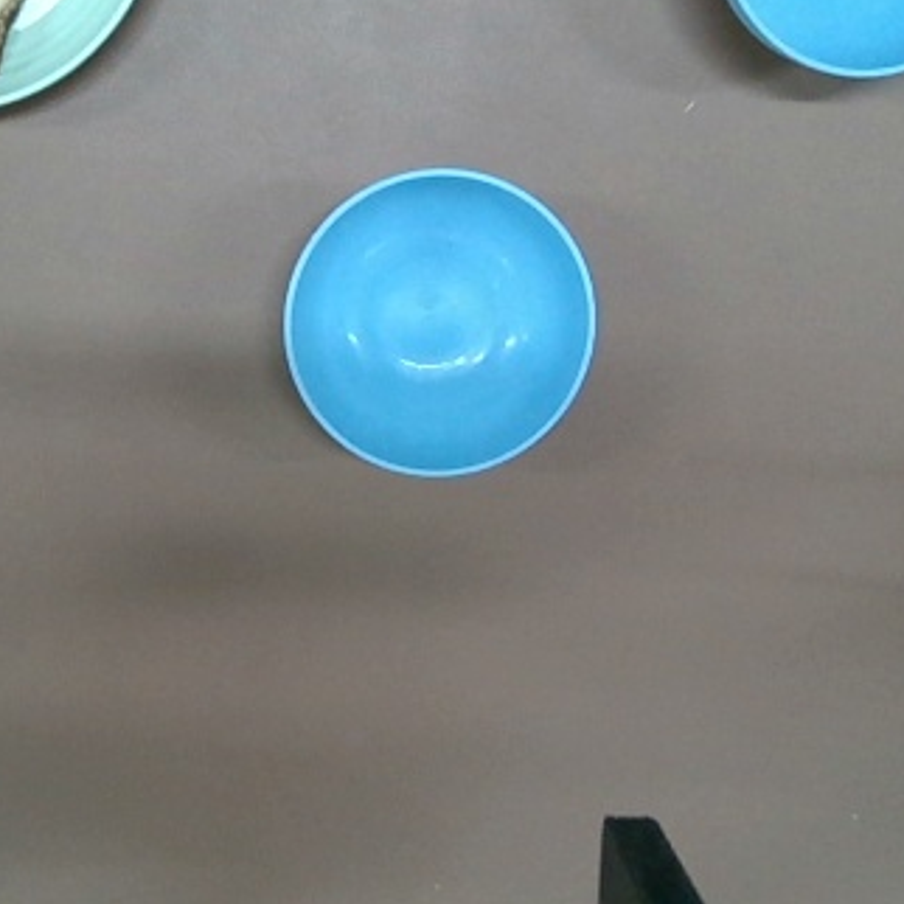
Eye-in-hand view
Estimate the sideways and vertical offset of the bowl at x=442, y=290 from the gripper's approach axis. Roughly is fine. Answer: Right 5 centimetres; up 10 centimetres.
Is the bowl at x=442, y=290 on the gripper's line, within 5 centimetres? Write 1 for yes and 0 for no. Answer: 0
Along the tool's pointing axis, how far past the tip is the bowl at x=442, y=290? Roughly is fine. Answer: 35 centimetres.
